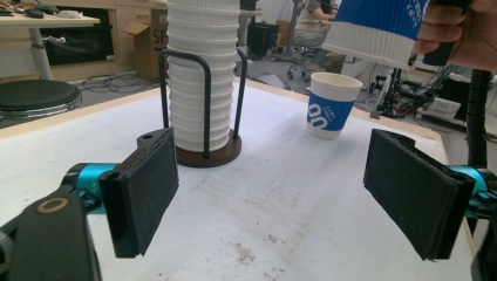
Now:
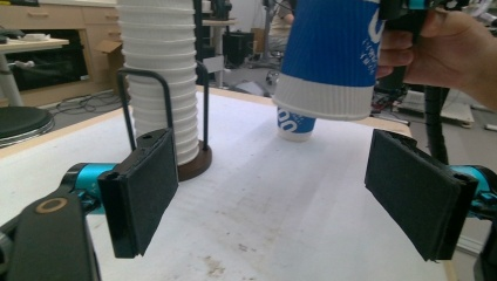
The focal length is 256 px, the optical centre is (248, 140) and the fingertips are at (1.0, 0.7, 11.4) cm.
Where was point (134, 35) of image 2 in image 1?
[181, 17]
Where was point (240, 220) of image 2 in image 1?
[270, 212]
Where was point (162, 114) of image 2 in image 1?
[199, 98]
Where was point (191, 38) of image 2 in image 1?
[236, 24]
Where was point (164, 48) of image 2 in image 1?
[209, 33]
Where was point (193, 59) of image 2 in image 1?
[235, 46]
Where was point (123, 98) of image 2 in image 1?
[161, 79]
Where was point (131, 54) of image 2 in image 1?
[176, 36]
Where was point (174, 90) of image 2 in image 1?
[214, 76]
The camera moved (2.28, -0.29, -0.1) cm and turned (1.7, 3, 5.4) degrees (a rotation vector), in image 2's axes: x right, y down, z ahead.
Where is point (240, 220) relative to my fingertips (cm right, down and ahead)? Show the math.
In image 1: (270, 212)
Lens distortion: small
With the camera's turn undone = (270, 212) rotated by (-1.7, -3, -5.4) degrees = (264, 218)
Disparity in x = 264 − 240 = 24 px
Pixels from centre = 264 − 248 = 16 px
Depth = (focal length × move right − pixels from centre × move ahead) / disparity = (256 × 2.28 − 16 × (-0.1)) / 24 = (583.68 − (-1.6)) / 24 = 585.28 / 24 = 24.4 cm
Right of the camera = (x − centre x) × depth / focal length = (240 − 248) × 24.4 / 256 = -0.8 cm
Down from the camera = (y − centre y) × depth / focal length = (220 − 140) × 24.4 / 256 = 7.6 cm
Offset = (right, down, depth) − fingertips = (-0.8, 7.6, 24.4) − (1.0, 0.7, 11.4) = (-1.8, 6.9, 13.0) cm
If I closed now, would that point be between the fingertips? no
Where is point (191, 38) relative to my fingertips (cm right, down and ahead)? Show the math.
In image 1: (236, 24)
Lens distortion: small
With the camera's turn undone = (236, 24) rotated by (-1.7, -3, -5.4) degrees = (212, 35)
Disparity in x = 212 − 191 = 21 px
Pixels from centre = 212 − 248 = -36 px
Depth = (focal length × move right − pixels from centre × move ahead) / disparity = (256 × 2.28 − (-36) × (-0.1)) / 21 = (583.68 − 3.6) / 21 = 580.08 / 21 = 27.6 cm
Right of the camera = (x − centre x) × depth / focal length = (191 − 248) × 27.6 / 256 = -6.1 cm
Down from the camera = (y − centre y) × depth / focal length = (38 − 140) × 27.6 / 256 = -11.0 cm
Offset = (right, down, depth) − fingertips = (-6.1, -11.0, 27.6) − (1.0, 0.7, 11.4) = (-7.1, -11.7, 16.2) cm
If I closed now, would that point be between the fingertips? no
